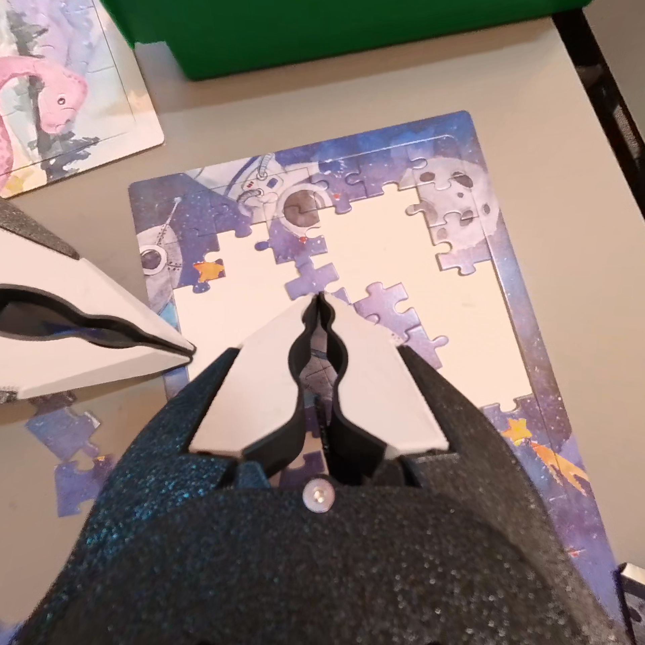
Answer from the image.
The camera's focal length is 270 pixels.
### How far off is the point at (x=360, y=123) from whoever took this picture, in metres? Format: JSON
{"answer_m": 0.170}

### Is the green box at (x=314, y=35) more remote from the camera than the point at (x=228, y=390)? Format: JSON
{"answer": true}

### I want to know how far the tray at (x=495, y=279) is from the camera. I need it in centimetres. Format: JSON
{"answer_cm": 16.1}

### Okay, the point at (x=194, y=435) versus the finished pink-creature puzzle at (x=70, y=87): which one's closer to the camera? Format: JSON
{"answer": "point at (x=194, y=435)"}

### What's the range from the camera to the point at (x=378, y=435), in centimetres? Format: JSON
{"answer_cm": 6.6}

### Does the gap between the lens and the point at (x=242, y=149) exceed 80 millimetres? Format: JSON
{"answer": true}

